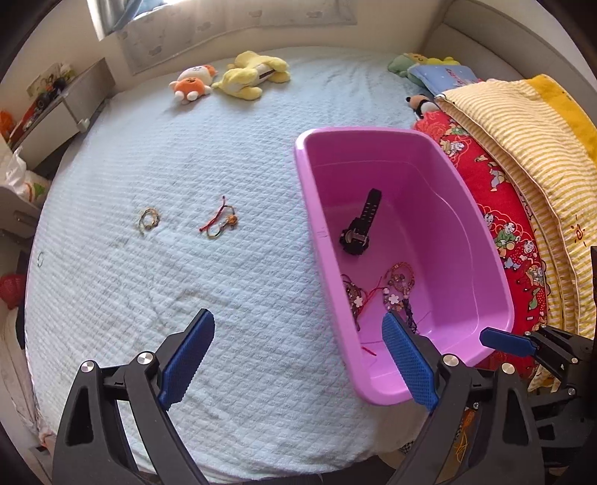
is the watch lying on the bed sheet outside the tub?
no, the watch is inside the tub.
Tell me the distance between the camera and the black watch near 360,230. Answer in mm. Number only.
373
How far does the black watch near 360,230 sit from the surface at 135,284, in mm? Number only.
455
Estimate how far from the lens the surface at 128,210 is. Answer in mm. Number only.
444
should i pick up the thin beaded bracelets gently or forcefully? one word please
gently
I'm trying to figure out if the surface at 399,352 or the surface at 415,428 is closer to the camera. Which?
surface at 399,352
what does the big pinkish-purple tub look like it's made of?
smooth molded plastic
